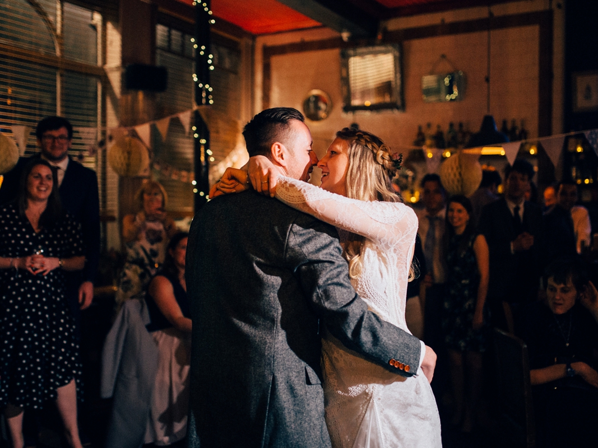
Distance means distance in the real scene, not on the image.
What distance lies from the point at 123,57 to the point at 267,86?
111 inches

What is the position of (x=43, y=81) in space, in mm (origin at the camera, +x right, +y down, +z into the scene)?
(-2647, -1479, 5741)

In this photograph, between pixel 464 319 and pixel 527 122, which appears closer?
pixel 464 319

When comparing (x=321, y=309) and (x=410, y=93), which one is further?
(x=410, y=93)

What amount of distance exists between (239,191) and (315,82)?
7044 millimetres

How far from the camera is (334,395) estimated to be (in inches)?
55.8

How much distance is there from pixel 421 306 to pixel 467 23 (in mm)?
4275

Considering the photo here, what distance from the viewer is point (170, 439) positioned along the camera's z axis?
3031mm

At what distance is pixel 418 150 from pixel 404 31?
5.51 feet

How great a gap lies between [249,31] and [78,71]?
10.8ft

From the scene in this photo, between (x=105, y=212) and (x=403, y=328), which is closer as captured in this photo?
(x=403, y=328)

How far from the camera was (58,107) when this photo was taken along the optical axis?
5.92 m

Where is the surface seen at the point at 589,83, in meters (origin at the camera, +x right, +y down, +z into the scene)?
(3.30, -1.60, 6.16)

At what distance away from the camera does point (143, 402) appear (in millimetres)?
2873

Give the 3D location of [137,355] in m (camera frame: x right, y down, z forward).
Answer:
(-0.84, 0.68, 2.87)

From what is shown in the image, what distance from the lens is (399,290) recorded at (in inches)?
58.8

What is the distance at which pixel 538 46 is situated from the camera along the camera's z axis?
6507 millimetres

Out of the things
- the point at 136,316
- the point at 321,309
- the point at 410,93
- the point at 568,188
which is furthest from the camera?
the point at 410,93

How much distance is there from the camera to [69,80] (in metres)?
6.05

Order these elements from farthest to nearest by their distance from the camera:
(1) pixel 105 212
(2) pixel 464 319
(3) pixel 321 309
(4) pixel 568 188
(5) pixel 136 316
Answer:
(1) pixel 105 212 → (4) pixel 568 188 → (2) pixel 464 319 → (5) pixel 136 316 → (3) pixel 321 309

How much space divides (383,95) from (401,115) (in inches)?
14.8

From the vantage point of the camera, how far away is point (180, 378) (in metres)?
3.02

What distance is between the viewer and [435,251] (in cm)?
417
